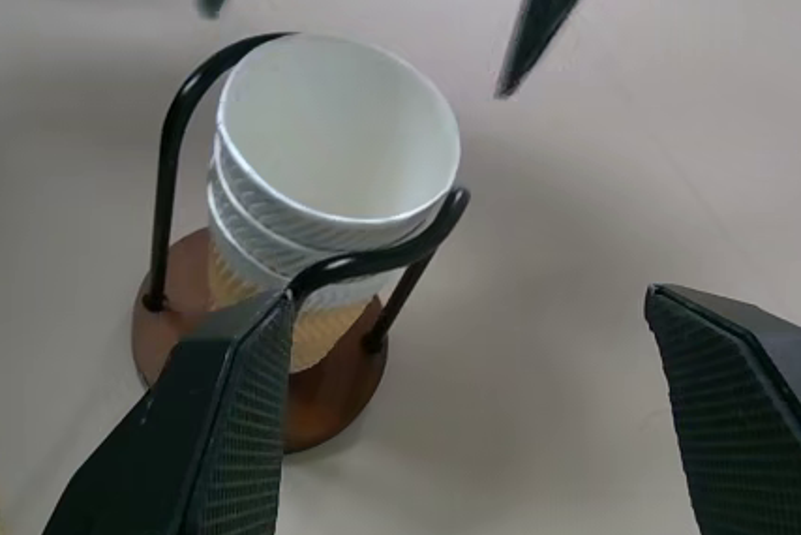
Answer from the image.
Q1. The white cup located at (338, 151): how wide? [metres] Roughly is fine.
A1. 0.07

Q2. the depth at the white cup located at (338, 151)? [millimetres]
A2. 231

